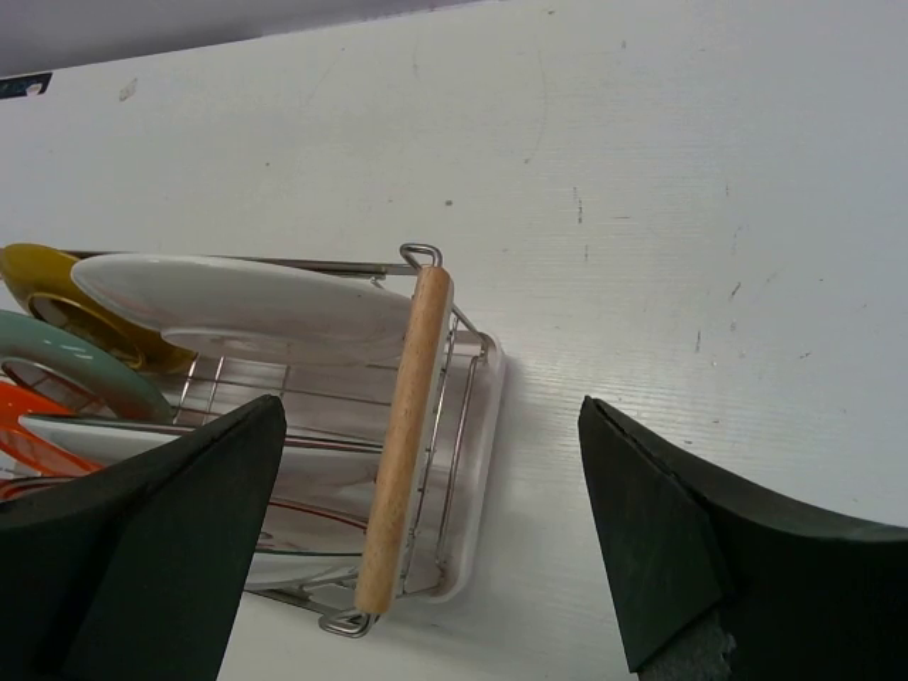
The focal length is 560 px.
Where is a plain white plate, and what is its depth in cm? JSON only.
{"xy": [213, 305], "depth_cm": 24.1}
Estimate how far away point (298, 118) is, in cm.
55.8
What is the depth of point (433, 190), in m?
0.480
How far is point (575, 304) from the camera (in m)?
0.411
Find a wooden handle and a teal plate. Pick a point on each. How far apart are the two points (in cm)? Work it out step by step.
Wooden handle: at (379, 568), depth ≈ 21.3 cm
Teal plate: at (43, 358), depth ≈ 36.2 cm
Offset in the image plane ≈ 25.5 cm
Depth offset = 36.2 - 21.3 = 14.9 cm
Total distance = √(offset in the image plane² + depth offset²) = √(25.5² + 14.9²) = 29.5 cm
